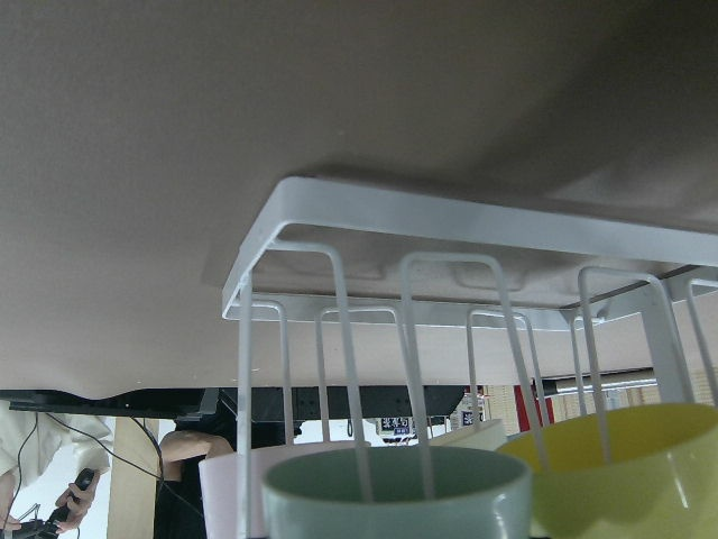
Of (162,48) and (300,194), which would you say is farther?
(300,194)

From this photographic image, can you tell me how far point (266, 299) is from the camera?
26.8cm

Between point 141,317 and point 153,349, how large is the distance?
0.111 meters

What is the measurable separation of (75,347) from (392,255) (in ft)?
0.933

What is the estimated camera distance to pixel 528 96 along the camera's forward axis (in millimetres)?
122

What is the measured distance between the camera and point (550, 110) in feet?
0.422

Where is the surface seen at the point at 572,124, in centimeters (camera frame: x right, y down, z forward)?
(5.5, -3.8, 13.5)

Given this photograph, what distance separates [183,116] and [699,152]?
0.143m

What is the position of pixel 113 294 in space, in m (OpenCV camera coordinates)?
(-0.123, 0.011, 0.262)

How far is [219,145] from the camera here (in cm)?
13.6

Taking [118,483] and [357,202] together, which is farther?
[118,483]

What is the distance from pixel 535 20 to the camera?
100 millimetres

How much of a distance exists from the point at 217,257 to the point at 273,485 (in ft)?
0.328

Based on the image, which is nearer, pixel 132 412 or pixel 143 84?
pixel 143 84

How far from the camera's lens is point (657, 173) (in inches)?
6.43

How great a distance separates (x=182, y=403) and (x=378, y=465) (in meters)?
0.608

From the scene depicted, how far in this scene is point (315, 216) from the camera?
150 mm

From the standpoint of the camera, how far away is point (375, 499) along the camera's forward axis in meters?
0.180

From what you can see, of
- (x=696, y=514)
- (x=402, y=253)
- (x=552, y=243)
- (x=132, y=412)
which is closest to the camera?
(x=696, y=514)

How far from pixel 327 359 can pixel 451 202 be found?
353mm

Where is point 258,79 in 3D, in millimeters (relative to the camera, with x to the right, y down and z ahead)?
(-22, -41, 112)

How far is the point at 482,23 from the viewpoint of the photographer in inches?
3.92

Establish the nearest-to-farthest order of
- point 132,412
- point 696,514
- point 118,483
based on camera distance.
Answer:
point 696,514 < point 132,412 < point 118,483
